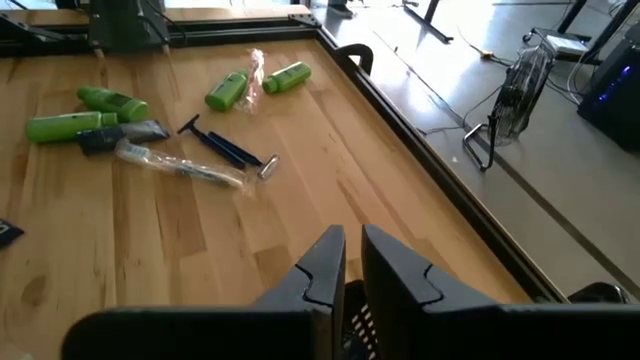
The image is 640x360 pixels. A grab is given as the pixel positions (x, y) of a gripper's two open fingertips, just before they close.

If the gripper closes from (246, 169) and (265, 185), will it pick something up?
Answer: No

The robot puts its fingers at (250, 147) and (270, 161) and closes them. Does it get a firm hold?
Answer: No

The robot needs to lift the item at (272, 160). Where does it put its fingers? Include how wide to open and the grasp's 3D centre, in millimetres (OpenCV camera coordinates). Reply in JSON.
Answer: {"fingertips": [[249, 185], [286, 153]], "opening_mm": 77, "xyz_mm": [-77, -14, 433]}

